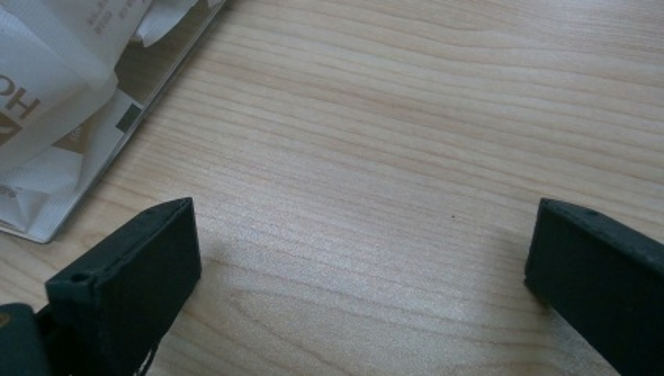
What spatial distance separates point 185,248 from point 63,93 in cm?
5.4

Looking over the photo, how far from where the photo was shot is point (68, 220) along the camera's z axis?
10.2cm

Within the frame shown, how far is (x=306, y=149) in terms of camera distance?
112 mm

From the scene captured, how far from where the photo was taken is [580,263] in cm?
6.6

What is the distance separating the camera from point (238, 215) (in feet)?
0.34

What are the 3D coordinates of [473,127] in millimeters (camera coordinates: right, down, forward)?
(48, -21, 114)

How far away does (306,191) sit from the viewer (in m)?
0.10

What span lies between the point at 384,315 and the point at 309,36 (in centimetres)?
10.7

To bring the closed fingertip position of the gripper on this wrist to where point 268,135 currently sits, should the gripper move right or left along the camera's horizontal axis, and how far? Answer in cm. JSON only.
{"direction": "left", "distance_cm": 3.0}

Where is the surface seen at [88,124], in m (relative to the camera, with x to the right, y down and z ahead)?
(-0.075, -0.020, 0.104)

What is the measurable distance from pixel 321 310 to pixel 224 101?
8.0cm

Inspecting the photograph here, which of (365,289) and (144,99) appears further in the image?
(144,99)

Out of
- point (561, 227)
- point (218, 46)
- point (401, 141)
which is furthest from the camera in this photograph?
point (218, 46)

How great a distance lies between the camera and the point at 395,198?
0.10 metres

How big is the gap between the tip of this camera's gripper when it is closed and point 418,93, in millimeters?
49

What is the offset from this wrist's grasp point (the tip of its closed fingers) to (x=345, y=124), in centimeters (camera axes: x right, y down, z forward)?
(-0.4, -3.0, 0.3)

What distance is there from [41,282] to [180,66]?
0.08 metres

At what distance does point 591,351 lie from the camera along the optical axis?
0.258 ft

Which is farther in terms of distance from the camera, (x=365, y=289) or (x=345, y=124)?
(x=345, y=124)

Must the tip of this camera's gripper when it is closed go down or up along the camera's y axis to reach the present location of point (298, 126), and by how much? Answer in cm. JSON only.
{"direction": "up", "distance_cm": 3.0}

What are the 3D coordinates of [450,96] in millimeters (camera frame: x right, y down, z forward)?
(43, -33, 121)

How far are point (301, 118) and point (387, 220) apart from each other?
4.6cm

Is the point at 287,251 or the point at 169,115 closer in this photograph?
the point at 287,251

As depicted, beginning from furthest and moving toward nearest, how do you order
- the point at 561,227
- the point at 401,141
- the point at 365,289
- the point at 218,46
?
the point at 218,46, the point at 401,141, the point at 365,289, the point at 561,227

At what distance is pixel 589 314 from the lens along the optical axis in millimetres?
65

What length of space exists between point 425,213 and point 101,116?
106 mm

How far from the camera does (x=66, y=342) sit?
0.161 feet
